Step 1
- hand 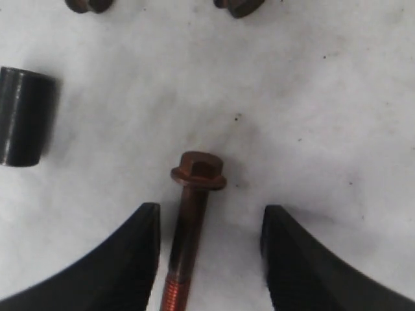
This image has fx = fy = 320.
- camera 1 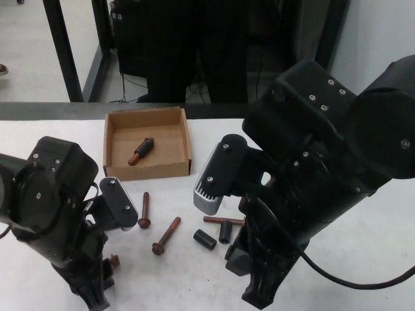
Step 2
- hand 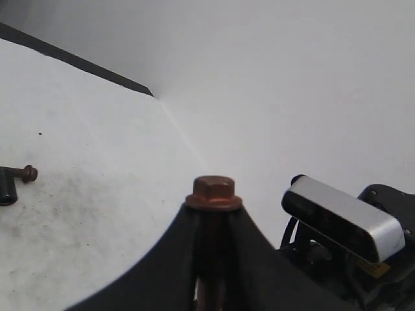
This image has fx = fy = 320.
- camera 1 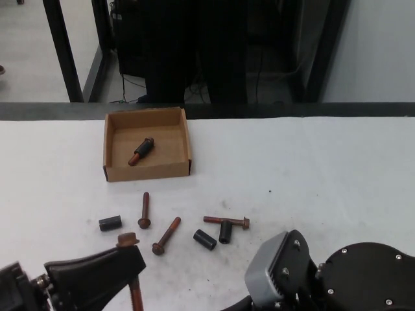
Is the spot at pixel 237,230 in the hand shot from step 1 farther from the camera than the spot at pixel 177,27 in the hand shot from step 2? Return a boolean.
false
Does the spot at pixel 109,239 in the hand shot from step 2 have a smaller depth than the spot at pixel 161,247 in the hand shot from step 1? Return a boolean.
false
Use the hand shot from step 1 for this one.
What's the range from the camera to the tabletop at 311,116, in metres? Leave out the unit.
0.117
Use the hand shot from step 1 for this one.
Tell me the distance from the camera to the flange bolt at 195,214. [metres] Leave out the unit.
0.118
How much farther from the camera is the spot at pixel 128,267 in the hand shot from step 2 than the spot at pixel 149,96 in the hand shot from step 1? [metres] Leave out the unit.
0.263
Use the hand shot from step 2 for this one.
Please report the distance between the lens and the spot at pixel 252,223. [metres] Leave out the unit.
0.100
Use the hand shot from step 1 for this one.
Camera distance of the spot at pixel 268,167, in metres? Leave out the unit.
0.120
